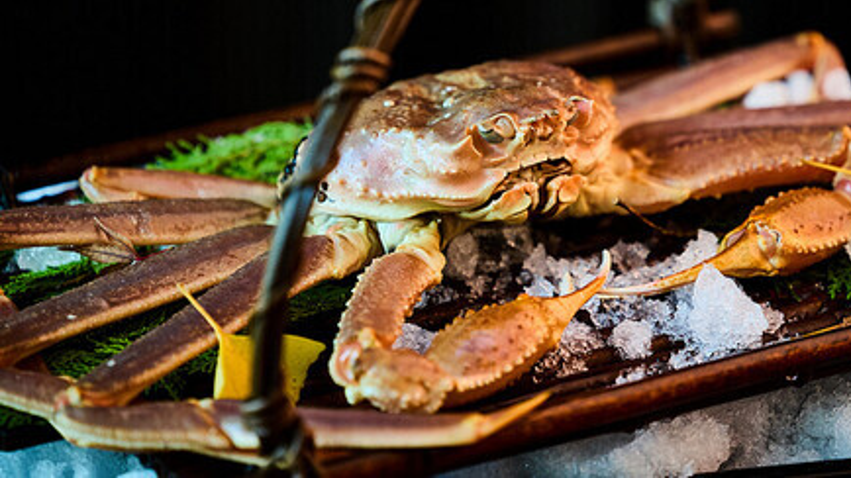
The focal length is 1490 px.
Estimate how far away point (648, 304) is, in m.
0.581
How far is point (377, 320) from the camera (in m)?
0.530
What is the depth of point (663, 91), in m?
0.715
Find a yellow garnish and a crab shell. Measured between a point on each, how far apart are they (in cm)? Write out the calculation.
Yellow garnish: at (246, 355), depth ~ 52.0 cm
Crab shell: at (471, 143), depth ~ 56.8 cm
Gap across the image ~ 10.7 cm
Depth gap = 56.8 - 52.0 = 4.8 cm
Distance = sqrt(gap across the image**2 + depth gap**2) = sqrt(10.7**2 + 4.8**2) = 11.7 cm
